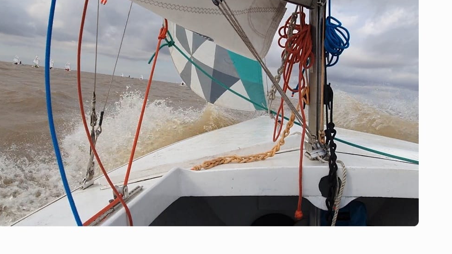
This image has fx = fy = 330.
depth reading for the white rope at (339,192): 160 centimeters
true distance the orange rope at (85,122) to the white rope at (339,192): 124 centimeters
